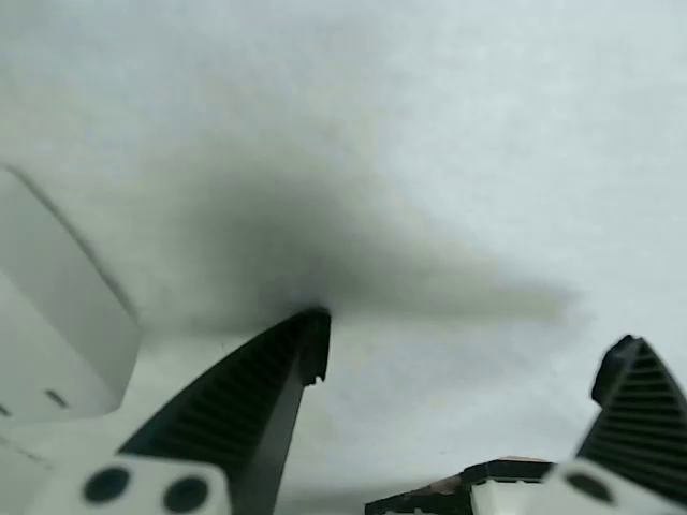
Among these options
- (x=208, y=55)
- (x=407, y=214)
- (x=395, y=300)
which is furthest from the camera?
(x=395, y=300)

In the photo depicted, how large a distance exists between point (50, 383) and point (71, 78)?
5.1cm

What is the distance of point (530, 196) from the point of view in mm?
84

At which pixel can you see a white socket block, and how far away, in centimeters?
(54, 311), 7.7 centimeters

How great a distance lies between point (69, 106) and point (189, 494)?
5.6 cm

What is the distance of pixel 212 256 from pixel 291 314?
0.03 meters

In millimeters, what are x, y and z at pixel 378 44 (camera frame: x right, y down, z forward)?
(5, -25, 60)

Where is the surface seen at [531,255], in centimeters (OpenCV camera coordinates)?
(3.9, 0.1, 9.8)

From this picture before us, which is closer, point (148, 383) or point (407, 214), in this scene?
point (407, 214)

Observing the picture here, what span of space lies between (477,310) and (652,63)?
0.06 meters

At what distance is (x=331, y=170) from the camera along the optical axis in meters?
0.08

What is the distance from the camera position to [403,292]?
10.5 cm

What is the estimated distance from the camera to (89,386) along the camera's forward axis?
0.08 metres

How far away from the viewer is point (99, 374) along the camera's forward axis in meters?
0.08

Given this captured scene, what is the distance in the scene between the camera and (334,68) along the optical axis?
0.205 ft

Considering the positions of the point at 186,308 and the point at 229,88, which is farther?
the point at 186,308

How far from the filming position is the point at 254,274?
96 millimetres

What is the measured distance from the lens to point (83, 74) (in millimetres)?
62
